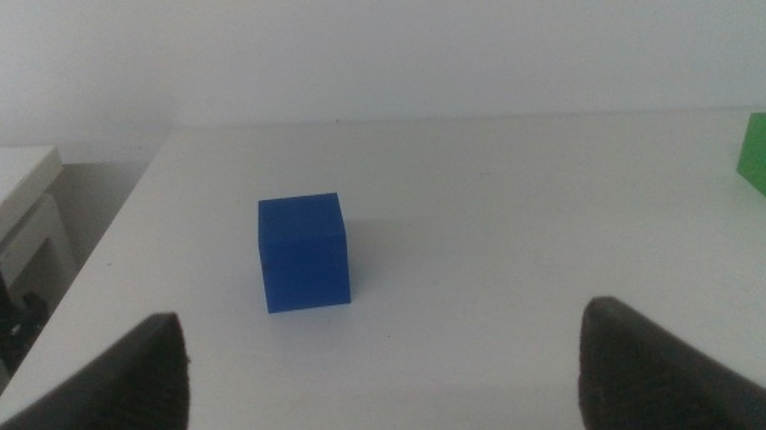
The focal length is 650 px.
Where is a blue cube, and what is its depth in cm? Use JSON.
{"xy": [303, 252], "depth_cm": 36.2}
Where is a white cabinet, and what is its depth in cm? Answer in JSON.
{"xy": [9, 190], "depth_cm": 55.0}
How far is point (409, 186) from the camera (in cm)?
52.1
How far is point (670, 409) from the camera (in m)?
0.09
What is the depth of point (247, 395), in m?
0.33
